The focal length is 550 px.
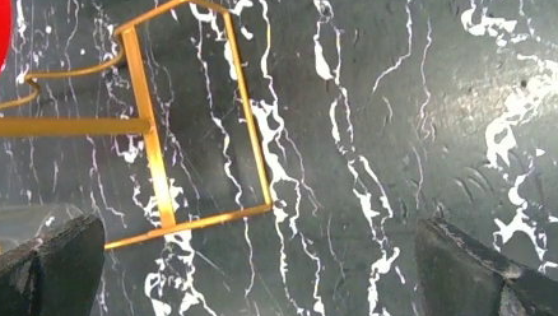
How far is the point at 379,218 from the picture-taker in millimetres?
358

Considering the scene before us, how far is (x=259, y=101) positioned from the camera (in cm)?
39.8

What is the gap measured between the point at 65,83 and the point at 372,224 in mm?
303

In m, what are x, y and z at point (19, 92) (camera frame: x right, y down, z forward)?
(-0.244, -0.062, 0.520)

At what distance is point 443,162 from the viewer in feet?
1.107

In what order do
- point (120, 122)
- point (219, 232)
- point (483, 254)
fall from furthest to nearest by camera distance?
1. point (219, 232)
2. point (120, 122)
3. point (483, 254)

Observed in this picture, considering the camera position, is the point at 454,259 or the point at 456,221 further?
the point at 456,221

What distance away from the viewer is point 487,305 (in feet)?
0.317

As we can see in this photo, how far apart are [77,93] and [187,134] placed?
0.126 meters

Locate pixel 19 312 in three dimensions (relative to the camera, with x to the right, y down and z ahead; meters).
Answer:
(-0.048, 0.029, 0.102)

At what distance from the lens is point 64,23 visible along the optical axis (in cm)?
49.0

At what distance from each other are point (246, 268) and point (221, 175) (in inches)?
2.81

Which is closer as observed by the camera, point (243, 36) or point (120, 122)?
point (120, 122)

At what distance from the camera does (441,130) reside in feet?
1.107

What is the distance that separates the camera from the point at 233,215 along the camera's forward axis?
36.3 centimetres

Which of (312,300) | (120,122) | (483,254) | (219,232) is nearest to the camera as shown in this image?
(483,254)

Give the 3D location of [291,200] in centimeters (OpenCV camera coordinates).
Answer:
(0.9, 3.0, 38.8)

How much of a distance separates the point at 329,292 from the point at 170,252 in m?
0.138

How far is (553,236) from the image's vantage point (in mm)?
309

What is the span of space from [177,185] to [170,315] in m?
0.106

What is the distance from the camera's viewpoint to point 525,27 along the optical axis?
314 mm

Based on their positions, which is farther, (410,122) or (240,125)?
(240,125)

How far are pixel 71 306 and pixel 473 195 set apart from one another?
262mm
